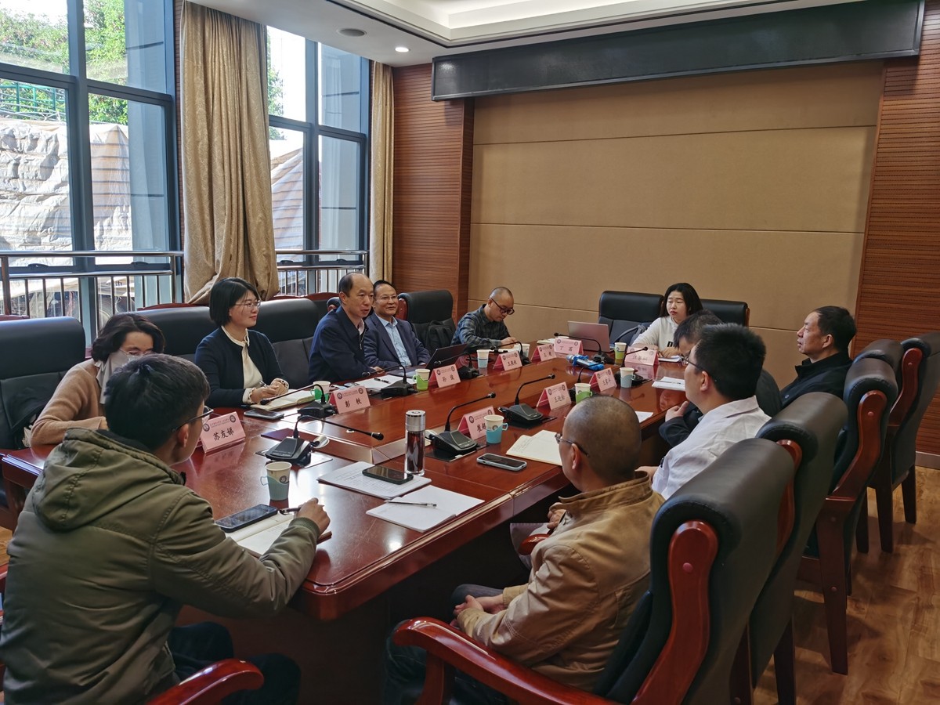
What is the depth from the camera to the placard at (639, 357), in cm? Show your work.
Edge pixels: (625, 357), (657, 357)
Actual span across the view ≈ 21.3 cm
Span in pixels = 657 - 625 = 32 px
Focal length ≈ 730 px
Depth = focal length · actual span / span in pixels = 730 · 21.3 / 32 = 485.9 cm
